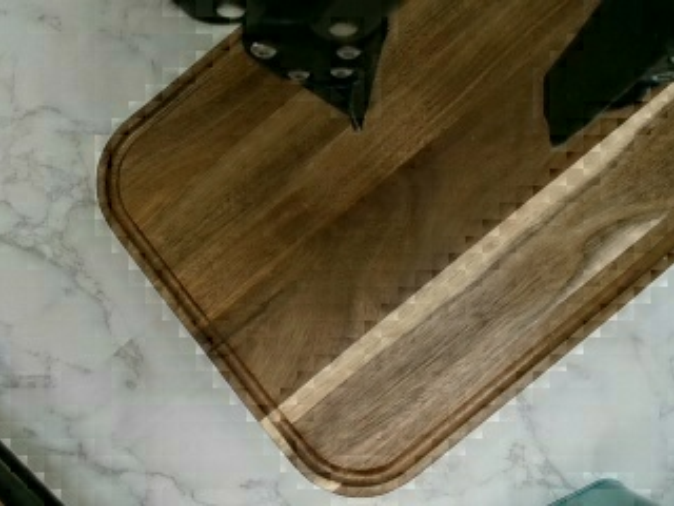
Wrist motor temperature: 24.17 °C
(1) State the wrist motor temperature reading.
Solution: 24.17 °C
(2) depth of point (563, 424)
(in m) Leave out the unit.
Solution: 0.423
(3) How far away from the viewer does point (264, 475) sit in m? Leave out the unit.
Solution: 0.436
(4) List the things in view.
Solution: Wooden board, marble-patterned surface, black gripper fingers, part of a teal object, dark object at the lower-left edge
(5) Depth estimate for the cutting board at pixel (403, 275), please. (in m) Leave out the unit.
Solution: 0.432
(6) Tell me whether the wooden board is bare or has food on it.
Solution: The wooden board is bare, with no food on it.
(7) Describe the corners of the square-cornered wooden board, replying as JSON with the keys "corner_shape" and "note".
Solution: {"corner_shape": "rounded", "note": "The board's visible corners are rounded, not square."}
